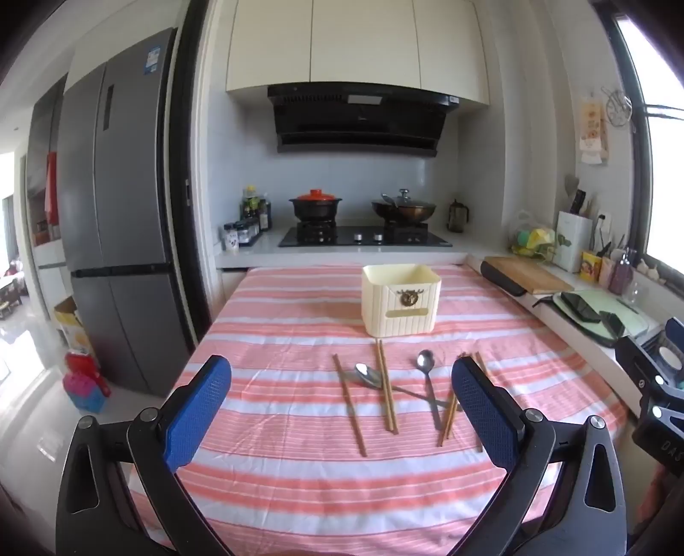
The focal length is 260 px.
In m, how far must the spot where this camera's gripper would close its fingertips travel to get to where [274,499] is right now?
0.255

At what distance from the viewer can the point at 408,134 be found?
4.020 feet

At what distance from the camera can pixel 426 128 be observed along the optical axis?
1189 millimetres

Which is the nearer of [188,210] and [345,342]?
[345,342]

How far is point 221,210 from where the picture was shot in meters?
1.040

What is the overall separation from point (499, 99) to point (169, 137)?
143.9 cm

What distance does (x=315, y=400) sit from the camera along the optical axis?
39.9cm

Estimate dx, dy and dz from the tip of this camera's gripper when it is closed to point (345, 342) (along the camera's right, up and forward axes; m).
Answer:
(0.013, -0.092, 0.423)

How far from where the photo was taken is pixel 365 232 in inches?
51.03

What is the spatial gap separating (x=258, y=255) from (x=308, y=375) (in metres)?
0.641

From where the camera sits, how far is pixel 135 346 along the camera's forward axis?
105.0 cm

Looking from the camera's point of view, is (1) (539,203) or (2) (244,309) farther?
(1) (539,203)

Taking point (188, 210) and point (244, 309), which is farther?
point (188, 210)

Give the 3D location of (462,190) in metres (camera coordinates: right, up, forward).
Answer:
(0.739, 0.553, 1.397)

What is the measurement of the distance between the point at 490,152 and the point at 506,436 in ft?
4.622

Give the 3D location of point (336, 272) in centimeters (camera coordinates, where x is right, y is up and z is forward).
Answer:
(-1.0, 3.9, 94.5)

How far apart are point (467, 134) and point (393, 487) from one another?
5.389 ft

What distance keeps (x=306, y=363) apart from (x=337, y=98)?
1162 mm

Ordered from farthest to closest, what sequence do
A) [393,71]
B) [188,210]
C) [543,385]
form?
[393,71]
[188,210]
[543,385]

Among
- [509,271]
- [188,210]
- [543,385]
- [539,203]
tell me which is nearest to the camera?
[543,385]

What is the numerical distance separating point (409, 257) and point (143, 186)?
1.103m

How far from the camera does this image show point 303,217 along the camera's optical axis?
119.7 centimetres

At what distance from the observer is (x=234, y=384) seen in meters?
0.419

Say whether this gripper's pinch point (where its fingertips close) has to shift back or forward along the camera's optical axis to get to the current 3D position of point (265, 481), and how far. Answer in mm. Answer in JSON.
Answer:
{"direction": "forward", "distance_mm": 122}

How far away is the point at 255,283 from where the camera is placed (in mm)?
844

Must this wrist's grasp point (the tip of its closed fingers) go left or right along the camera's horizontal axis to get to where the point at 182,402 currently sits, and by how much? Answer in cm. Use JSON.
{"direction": "left", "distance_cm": 5.4}

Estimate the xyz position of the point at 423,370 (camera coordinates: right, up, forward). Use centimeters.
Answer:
(15.8, -16.4, 46.1)
